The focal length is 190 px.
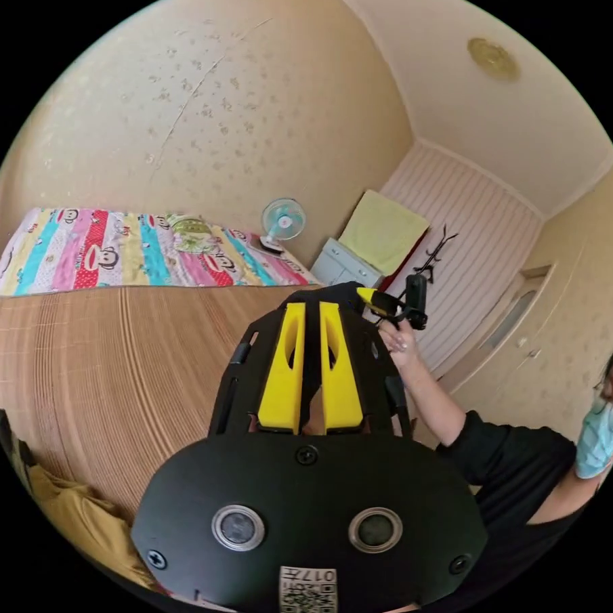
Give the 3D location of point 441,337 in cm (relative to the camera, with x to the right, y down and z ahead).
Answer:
(210.1, 48.5, 249.7)

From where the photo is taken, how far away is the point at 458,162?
179.0cm

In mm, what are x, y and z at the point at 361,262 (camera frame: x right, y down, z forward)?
(717, -580, 2406)

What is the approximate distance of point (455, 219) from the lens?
6.701ft

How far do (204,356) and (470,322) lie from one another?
10.560 ft

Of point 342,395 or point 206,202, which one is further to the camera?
point 206,202

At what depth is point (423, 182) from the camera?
7.210 feet

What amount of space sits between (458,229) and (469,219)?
0.754ft

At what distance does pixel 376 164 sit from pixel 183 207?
99.18 inches

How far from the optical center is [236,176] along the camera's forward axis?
1352mm

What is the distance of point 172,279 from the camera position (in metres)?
0.780

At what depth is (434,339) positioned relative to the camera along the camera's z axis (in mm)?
2573

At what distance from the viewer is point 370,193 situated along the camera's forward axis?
92.87 inches

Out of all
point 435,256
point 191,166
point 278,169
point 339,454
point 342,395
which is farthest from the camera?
point 435,256

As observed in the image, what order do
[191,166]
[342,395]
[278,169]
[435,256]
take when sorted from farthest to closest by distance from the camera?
[435,256] > [278,169] > [191,166] > [342,395]

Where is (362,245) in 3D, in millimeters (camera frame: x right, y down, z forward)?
(775, -858, 2537)

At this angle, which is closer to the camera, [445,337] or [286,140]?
[286,140]

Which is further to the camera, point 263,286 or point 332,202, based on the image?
point 332,202

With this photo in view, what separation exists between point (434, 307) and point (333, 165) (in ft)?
7.846

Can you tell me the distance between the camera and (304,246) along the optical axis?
8.115 ft

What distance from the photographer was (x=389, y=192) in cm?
254.3

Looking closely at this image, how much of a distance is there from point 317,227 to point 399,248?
1127mm

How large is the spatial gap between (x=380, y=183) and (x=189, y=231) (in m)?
2.782
